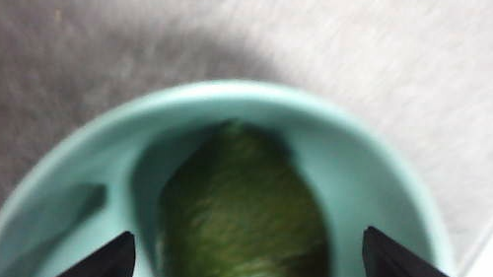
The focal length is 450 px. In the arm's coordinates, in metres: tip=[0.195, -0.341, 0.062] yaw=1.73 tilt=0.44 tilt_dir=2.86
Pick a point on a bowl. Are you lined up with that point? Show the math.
Bowl: pixel (372, 154)
Where the gripper would land: (254, 242)
Gap right in the picture ≈ 0.033 m
Gap up in the picture ≈ 0.024 m
Picture right, in the arm's axes = (cos(yaw), sin(yaw)) = (cos(1.73), sin(1.73)) = (-0.159, 0.987)
Picture up, in the arm's axes = (-sin(yaw), cos(yaw)) = (-0.987, -0.159)
Move = gap right × picture right + gap up × picture up = 0.033 × (-0.159, 0.987) + 0.024 × (-0.987, -0.159) = (-0.029, 0.029) m
Goal = tip + move = (0.195, -0.341) + (-0.029, 0.029) = (0.166, -0.312) m
Length of the move = √((-0.029)² + 0.029²) = 0.041 m
Lined up (within 0.02 m)? 0.041 ≥ 0.02, so no
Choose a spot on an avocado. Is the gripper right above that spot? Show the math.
Avocado: pixel (244, 263)
Where the gripper would land: (254, 242)
Gap right in the picture ≈ -0.005 m
Gap up in the picture ≈ -0.003 m
Picture right, in the arm's axes = (cos(yaw), sin(yaw)) = (cos(1.73), sin(1.73)) = (-0.159, 0.987)
Picture up, in the arm's axes = (-sin(yaw), cos(yaw)) = (-0.987, -0.159)
Move = gap right × picture right + gap up × picture up = -0.005 × (-0.159, 0.987) + (-0.003) × (-0.987, -0.159) = (0.004, -0.004) m
Goal = tip + move = (0.195, -0.341) + (0.004, -0.004) = (0.199, -0.345) m
Length of the move = √(0.004² + (-0.004)²) = 0.006 m
Lined up (within 0.02 m)? 0.006 < 0.02, so yes
